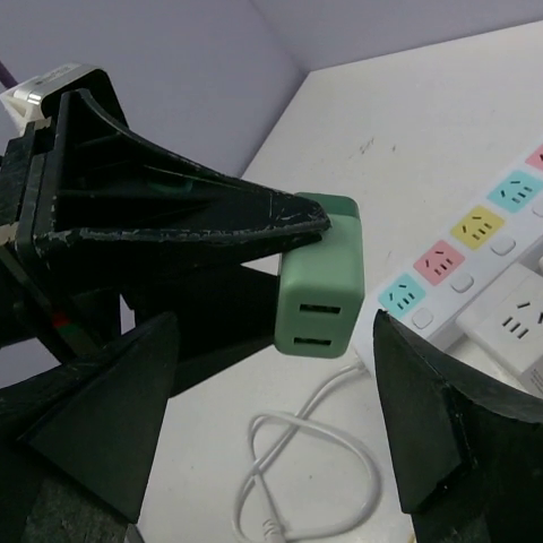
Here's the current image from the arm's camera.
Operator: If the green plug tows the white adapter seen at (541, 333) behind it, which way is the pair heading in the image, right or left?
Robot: left
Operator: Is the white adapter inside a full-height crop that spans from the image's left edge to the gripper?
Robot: no
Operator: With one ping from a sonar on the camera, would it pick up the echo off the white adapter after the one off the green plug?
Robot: yes
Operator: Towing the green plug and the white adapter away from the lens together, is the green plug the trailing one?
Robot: yes
